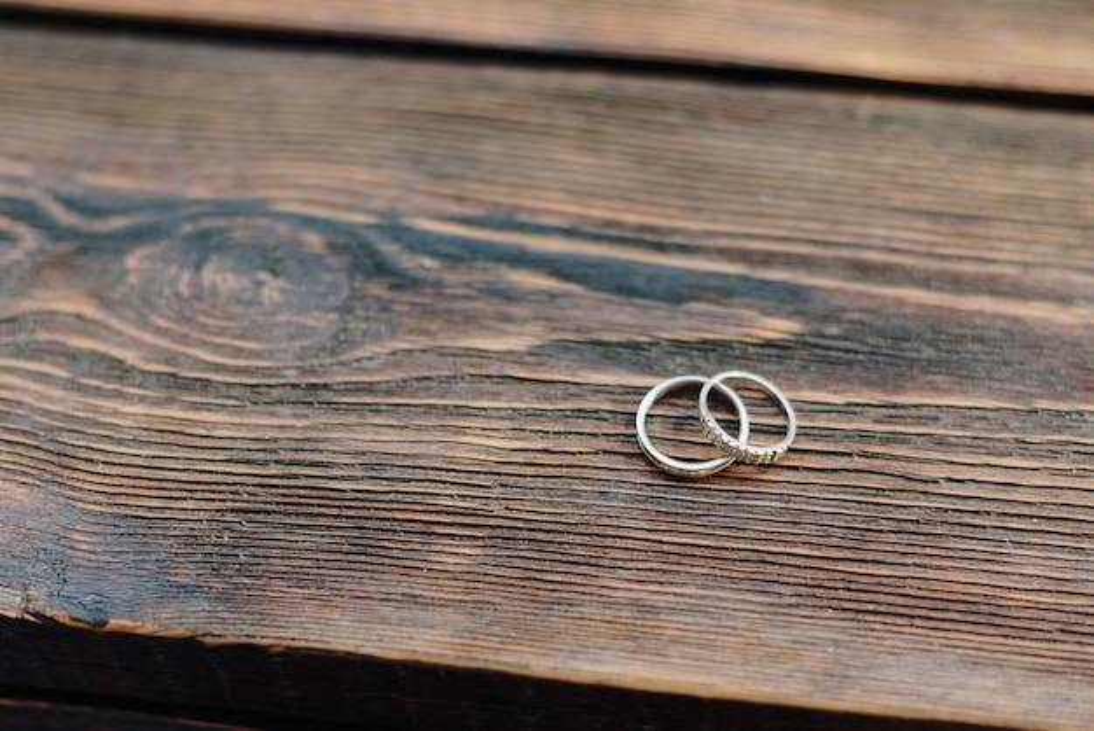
Input: I need the width of the silver ring at [670, 460]. Report lengths in inches. Leave out the unit.
Output: 0.9
Input: From this vantage point, how far off is the silver ring at [670, 460] in inches? Leave out the unit.
Output: 12.1
